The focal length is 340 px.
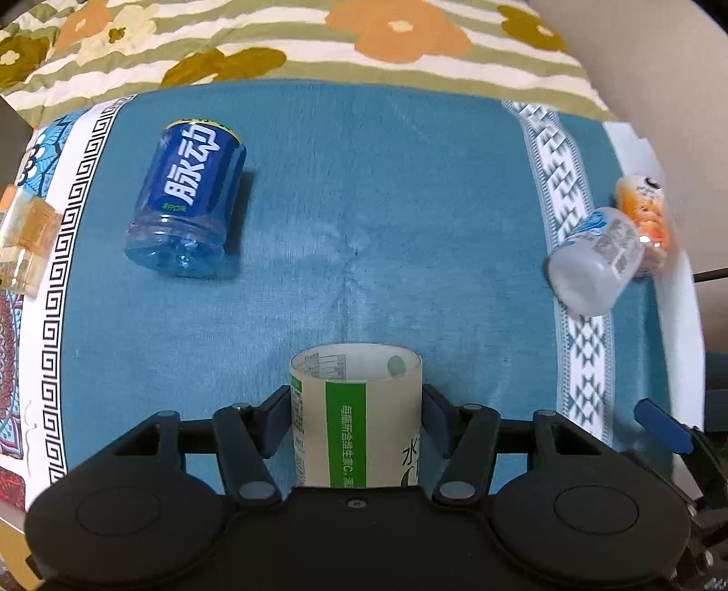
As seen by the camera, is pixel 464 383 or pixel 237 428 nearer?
pixel 237 428

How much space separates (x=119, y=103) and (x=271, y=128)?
7.41 inches

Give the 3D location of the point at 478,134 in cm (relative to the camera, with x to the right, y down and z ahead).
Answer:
(10.7, -15.9, 25.2)

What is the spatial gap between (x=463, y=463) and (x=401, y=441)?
0.189 ft

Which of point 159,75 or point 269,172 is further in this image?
point 159,75

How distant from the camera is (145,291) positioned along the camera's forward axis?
0.20m

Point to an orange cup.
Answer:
[643,213]

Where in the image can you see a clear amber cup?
(22, 240)

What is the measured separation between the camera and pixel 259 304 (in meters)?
0.21

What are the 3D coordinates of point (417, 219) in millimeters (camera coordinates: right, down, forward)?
(43, -68, 232)

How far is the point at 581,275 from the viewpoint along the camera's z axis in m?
0.19

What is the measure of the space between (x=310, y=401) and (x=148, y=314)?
0.15 metres

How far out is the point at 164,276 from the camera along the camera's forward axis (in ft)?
0.68

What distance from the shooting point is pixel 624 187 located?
0.23 metres

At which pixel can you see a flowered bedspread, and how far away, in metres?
(318, 41), 0.469 metres

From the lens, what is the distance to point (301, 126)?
23.5 centimetres

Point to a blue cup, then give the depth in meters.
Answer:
(189, 200), 0.159 meters

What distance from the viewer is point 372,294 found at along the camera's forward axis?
0.22 metres

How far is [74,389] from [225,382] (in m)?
0.13

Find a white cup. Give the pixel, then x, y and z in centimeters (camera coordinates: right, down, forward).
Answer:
(596, 261), at (15.9, -3.6, 18.2)

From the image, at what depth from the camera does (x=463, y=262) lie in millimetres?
231

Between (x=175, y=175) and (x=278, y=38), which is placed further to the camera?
(x=278, y=38)

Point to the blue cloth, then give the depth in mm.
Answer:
(387,204), 231 mm
